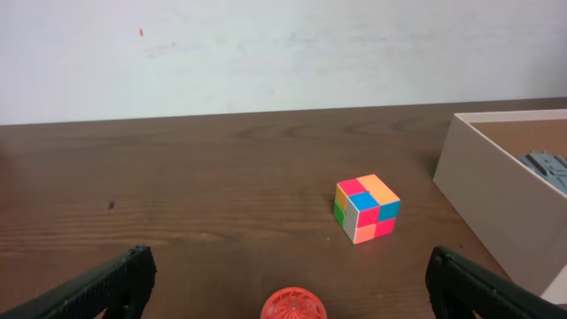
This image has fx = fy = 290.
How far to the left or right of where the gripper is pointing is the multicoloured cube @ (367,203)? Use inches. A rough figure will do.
Right: 3 in
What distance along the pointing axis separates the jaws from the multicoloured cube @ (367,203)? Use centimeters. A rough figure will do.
17 cm
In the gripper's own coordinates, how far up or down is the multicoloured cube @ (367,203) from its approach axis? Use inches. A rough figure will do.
Down: 4 in
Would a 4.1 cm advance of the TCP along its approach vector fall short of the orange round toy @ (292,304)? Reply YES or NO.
YES
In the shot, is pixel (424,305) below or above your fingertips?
Below
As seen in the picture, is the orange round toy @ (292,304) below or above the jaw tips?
Below
